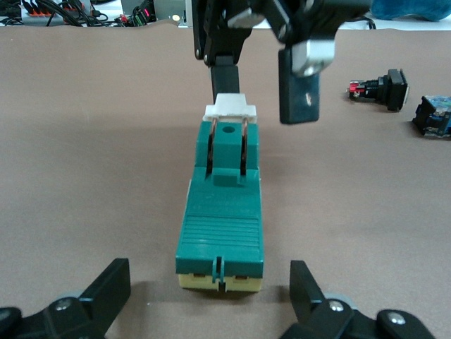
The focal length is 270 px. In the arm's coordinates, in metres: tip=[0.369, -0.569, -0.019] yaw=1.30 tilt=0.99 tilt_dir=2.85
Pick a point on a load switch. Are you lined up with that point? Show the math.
Load switch: at (222, 212)
Going straight down, the gripper lands at: (210, 276)
Error right in the picture ~ 0.007 m
Error up in the picture ~ 0.015 m
Picture right, in the arm's axes = (cos(yaw), sin(yaw)) = (cos(1.30), sin(1.30)) = (0.267, 0.964)
Picture up, in the arm's axes = (-sin(yaw), cos(yaw)) = (-0.964, 0.267)
Move = error right * picture right + error up * picture up = 0.007 * (0.267, 0.964) + 0.015 * (-0.964, 0.267) = (-0.013, 0.011) m
New position = tip + move = (0.369, -0.569) + (-0.013, 0.011) = (0.356, -0.558) m
Length of the move = sqrt((-0.013)**2 + 0.011**2) = 0.017 m
Lined up (within 0.02 m)? 0.017 < 0.02, so yes
